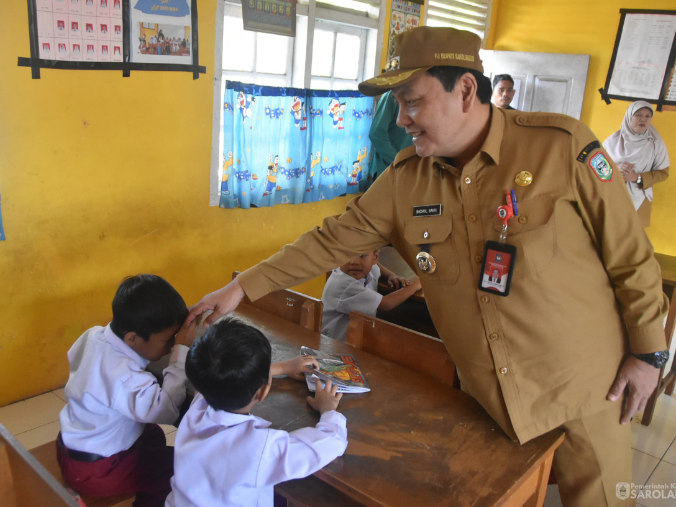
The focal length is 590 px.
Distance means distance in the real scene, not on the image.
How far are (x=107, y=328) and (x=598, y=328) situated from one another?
1.35 metres

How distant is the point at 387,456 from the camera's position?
141 centimetres

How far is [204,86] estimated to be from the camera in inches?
132

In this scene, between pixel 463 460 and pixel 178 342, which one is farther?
pixel 178 342

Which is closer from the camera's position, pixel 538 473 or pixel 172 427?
pixel 538 473

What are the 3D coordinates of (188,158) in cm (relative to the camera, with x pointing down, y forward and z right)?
(-55, 339, -86)

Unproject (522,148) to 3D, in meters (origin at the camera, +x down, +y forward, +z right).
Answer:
(-0.26, 1.46, 0.46)

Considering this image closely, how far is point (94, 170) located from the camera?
2975 millimetres

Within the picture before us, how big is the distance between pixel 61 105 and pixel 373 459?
229cm

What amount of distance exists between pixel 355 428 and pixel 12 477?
2.56ft

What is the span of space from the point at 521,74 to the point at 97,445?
5.17 metres

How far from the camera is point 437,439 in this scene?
1.49 meters

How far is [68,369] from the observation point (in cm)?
308

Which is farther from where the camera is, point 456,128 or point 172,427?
point 172,427

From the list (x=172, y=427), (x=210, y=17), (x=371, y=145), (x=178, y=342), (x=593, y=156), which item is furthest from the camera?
(x=371, y=145)

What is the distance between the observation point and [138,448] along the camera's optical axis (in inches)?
73.1

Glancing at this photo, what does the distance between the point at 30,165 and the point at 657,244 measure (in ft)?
16.4

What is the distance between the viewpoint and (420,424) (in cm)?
157

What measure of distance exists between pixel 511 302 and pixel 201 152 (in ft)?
8.06

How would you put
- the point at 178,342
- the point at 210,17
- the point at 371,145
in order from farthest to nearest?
the point at 371,145, the point at 210,17, the point at 178,342

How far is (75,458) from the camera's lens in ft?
5.59

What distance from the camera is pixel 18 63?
2.59 meters

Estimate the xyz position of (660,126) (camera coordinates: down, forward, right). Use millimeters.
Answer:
(-1095, 5086, 2781)
